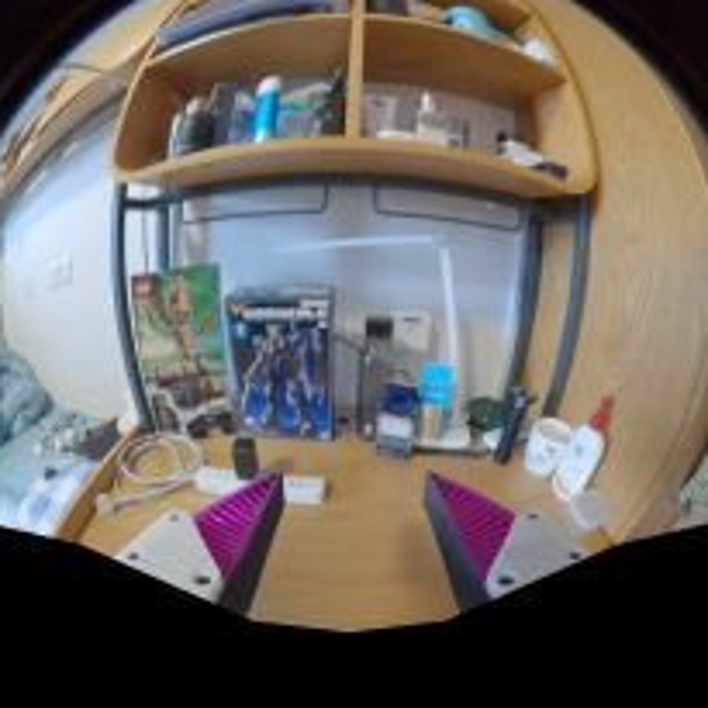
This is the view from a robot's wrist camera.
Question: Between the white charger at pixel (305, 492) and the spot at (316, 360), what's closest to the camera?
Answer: The white charger at pixel (305, 492)

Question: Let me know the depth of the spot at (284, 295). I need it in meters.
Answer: 0.500 meters

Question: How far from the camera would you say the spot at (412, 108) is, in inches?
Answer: 18.8 inches

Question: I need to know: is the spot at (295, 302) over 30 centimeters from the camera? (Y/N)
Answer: Y

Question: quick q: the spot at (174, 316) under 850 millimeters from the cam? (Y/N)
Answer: Y

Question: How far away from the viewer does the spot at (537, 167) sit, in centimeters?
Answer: 35.4 centimeters

